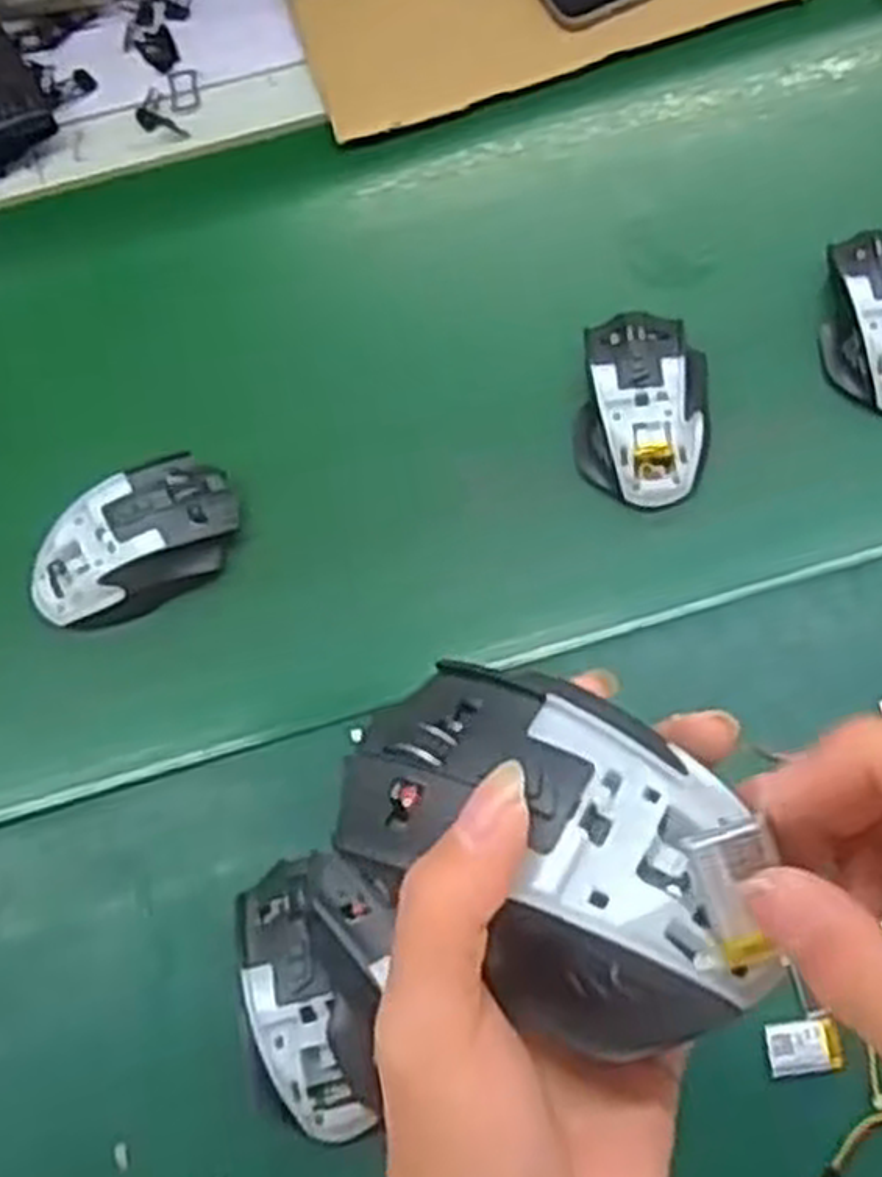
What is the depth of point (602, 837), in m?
0.272
